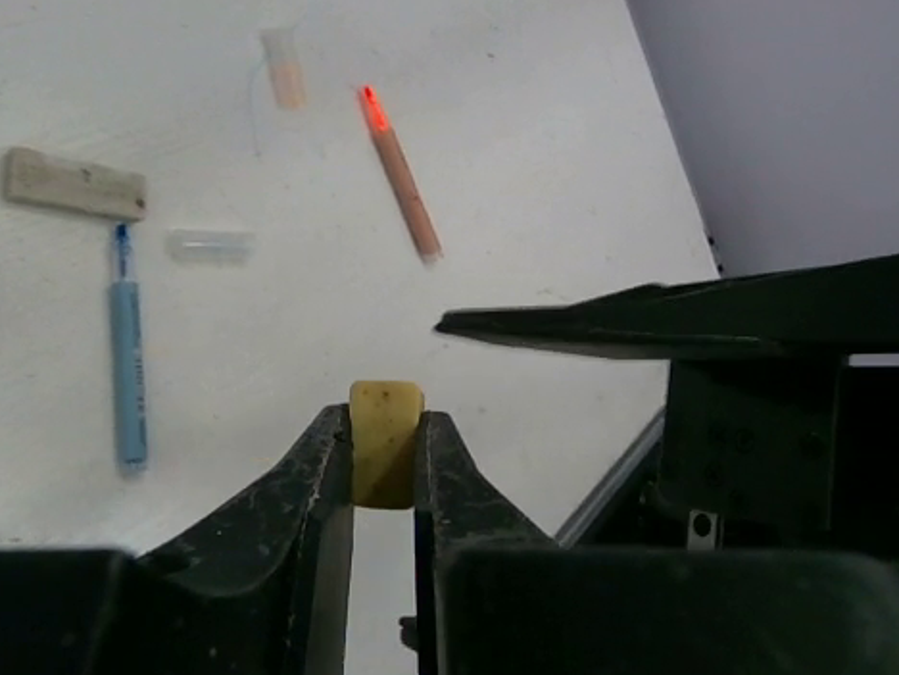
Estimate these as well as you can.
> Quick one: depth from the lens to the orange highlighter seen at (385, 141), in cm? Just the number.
42.6
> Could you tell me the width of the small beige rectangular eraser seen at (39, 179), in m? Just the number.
0.020
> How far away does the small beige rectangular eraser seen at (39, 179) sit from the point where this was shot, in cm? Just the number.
29.9
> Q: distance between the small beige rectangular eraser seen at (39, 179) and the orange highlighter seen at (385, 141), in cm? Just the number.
19.0
